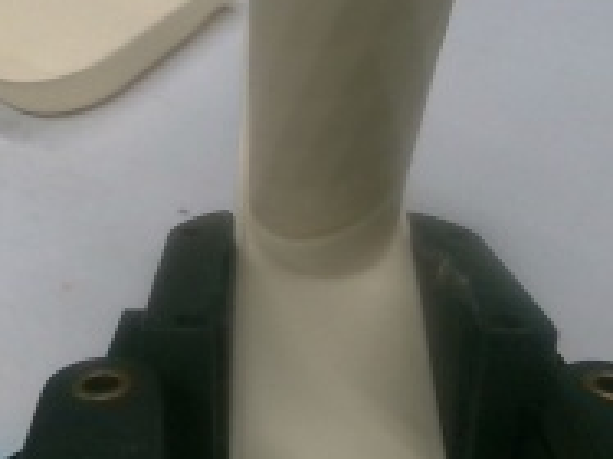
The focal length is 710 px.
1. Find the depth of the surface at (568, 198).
approx. 224 millimeters
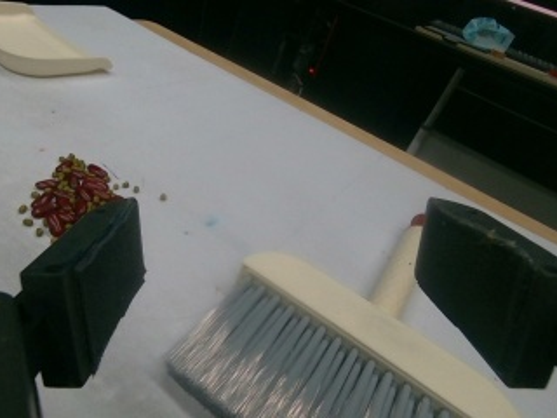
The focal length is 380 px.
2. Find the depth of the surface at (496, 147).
approx. 1536 millimeters
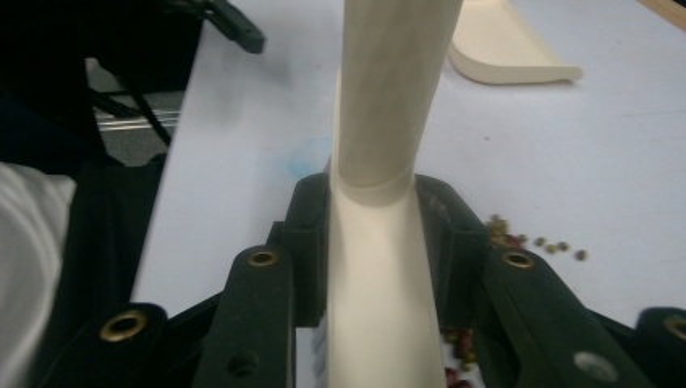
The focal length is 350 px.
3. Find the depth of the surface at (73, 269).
approx. 230 millimeters
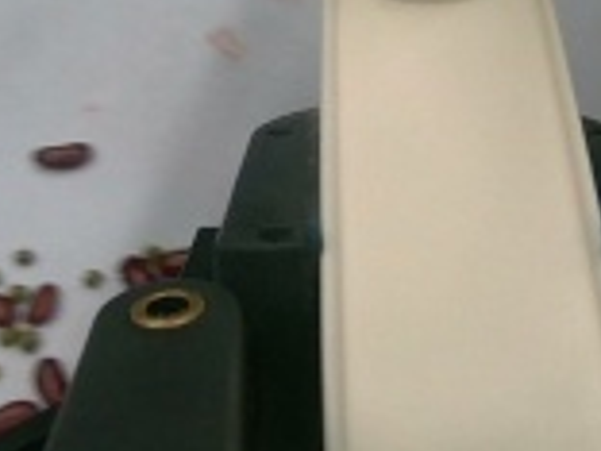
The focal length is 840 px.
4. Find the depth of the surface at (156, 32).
approx. 275 millimeters
